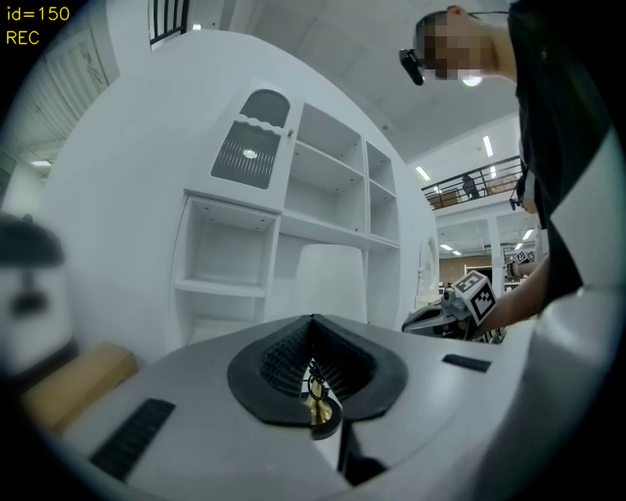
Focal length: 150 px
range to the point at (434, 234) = 1.616 meters
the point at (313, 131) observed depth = 0.719 meters
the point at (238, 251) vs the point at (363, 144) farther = The point at (363, 144)
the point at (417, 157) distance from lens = 3.432 meters
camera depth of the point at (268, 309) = 0.417 meters
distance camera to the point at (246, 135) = 0.415 meters
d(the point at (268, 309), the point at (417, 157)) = 5.296 meters
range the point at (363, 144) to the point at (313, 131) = 0.299 meters
